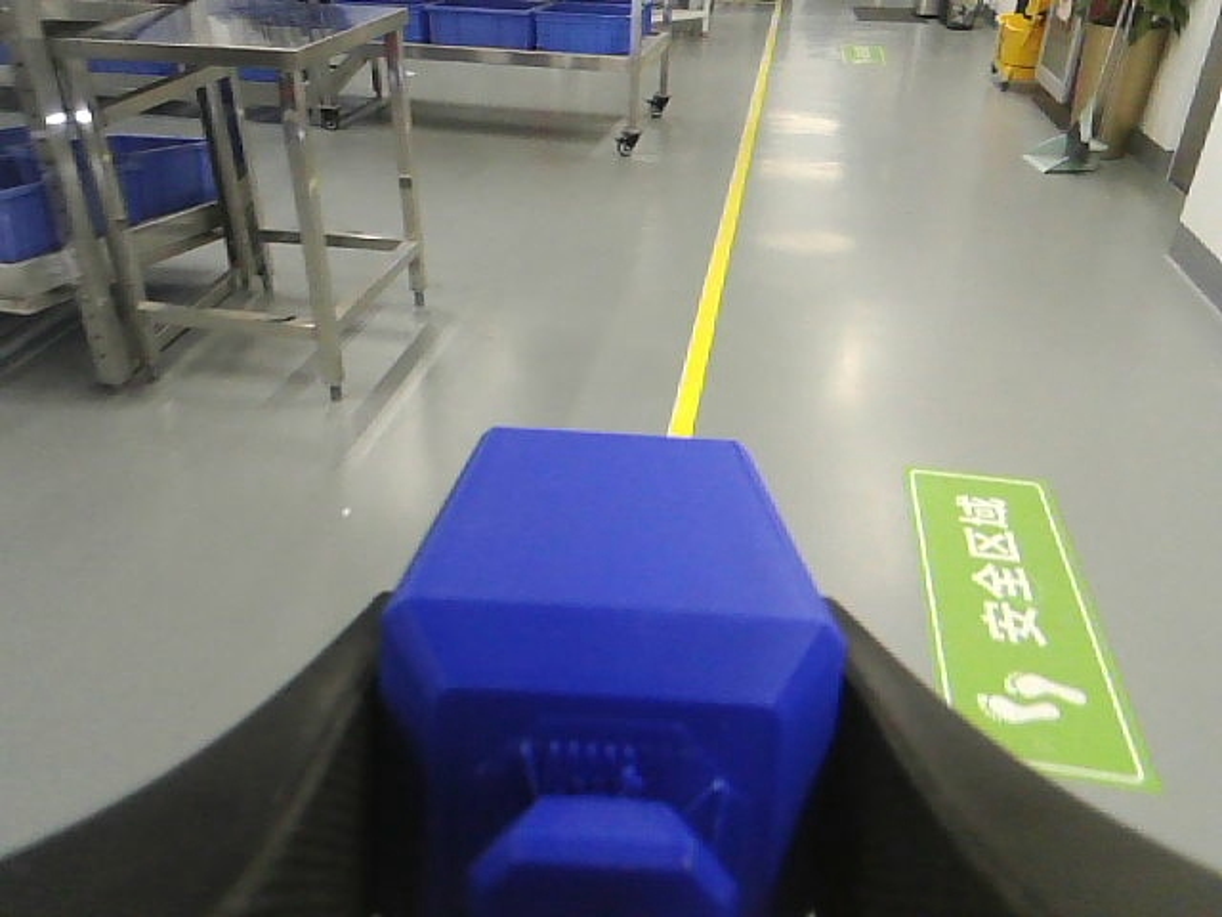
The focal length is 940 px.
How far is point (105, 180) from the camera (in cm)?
201.7
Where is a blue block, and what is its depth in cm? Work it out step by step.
Location: (608, 629)
Opposite edges: (380, 673), (841, 673)
Size in the image = 841 − 380 = 461 px
Actual size ≈ 4.5 cm
Depth = focal length × actual size ÷ size in the image = 940 × 4.5 ÷ 461 = 9.2 cm
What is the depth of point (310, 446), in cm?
202.8
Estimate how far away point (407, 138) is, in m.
2.461
